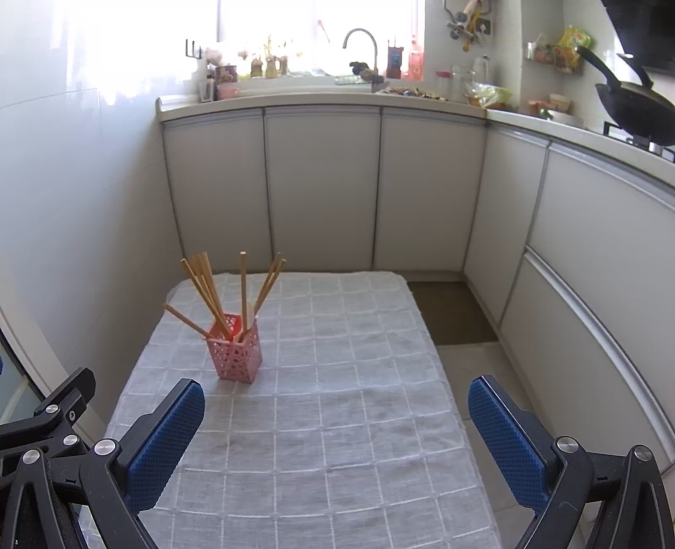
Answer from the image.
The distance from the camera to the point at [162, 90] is 84 cm.
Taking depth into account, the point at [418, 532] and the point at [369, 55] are 155 cm apart.
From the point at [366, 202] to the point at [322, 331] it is 63 cm.
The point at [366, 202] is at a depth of 110 cm.
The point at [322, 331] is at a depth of 63 cm.
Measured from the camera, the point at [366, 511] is 33 cm away.
